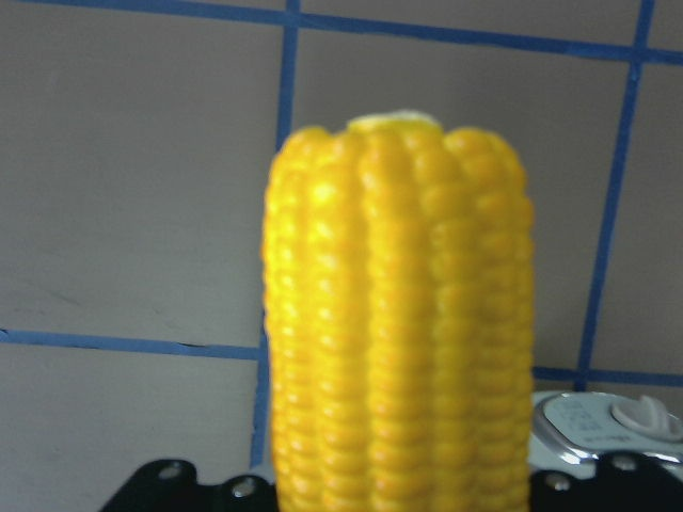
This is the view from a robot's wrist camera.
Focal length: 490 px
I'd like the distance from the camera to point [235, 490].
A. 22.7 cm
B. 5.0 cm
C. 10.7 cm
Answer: C.
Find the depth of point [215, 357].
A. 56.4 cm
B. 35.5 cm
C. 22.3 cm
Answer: B.
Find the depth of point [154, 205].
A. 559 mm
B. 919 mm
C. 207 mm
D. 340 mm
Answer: D.
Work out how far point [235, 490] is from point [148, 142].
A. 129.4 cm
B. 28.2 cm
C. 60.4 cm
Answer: B.
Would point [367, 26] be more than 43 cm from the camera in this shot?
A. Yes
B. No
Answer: B.
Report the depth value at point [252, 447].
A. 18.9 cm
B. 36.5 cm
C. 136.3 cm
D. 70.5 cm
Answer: B.
